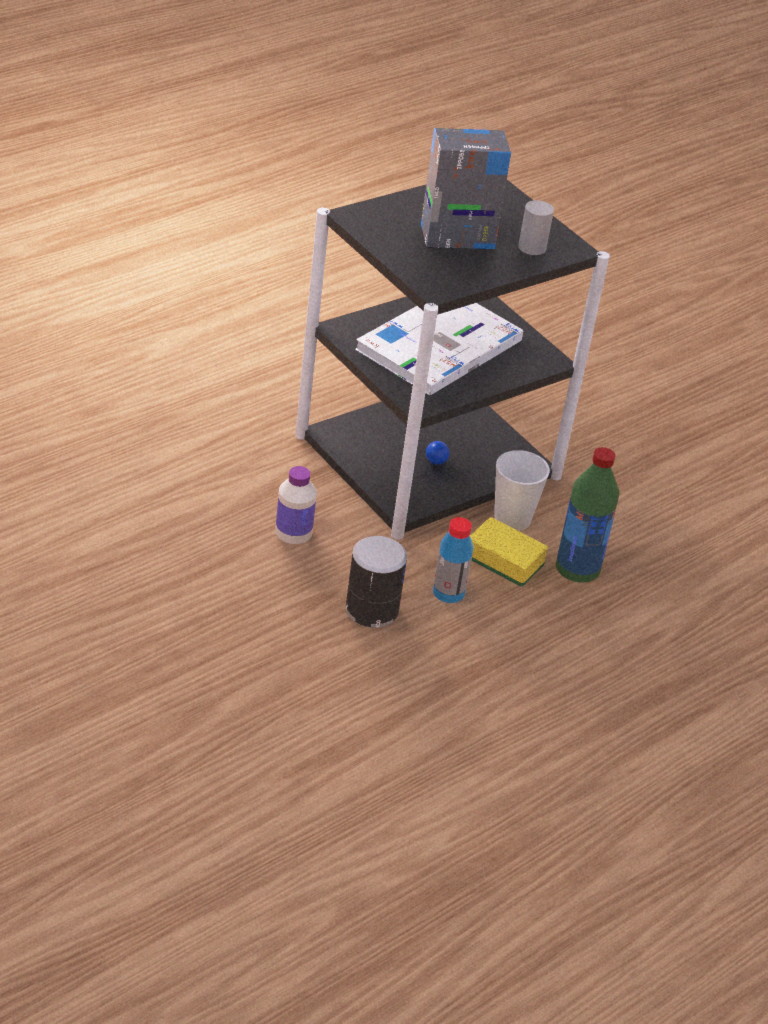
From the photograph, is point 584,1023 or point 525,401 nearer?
point 584,1023

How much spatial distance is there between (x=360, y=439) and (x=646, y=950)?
0.970 meters

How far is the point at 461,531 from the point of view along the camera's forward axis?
8.310ft

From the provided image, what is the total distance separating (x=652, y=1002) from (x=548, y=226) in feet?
3.429

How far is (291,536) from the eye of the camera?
2.658m

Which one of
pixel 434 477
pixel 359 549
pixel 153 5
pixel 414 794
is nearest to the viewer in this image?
pixel 414 794

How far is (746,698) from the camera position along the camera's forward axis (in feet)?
8.287

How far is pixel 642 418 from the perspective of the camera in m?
2.989

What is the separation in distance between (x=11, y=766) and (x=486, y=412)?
1004 millimetres

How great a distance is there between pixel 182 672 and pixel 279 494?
321mm

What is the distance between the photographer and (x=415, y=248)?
2.554 meters

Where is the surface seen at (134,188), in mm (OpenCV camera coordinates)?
(-450, -583, 3357)

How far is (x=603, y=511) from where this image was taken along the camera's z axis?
258.6 cm

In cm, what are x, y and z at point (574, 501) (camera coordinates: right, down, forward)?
(26.6, -1.5, 259.7)

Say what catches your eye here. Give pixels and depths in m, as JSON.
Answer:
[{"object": "box", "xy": [465, 188], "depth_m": 2.505}, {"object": "ball", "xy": [437, 452], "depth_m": 2.791}]

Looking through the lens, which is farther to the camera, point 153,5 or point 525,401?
point 153,5

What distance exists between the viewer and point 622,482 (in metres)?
2.857

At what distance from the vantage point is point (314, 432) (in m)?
2.843
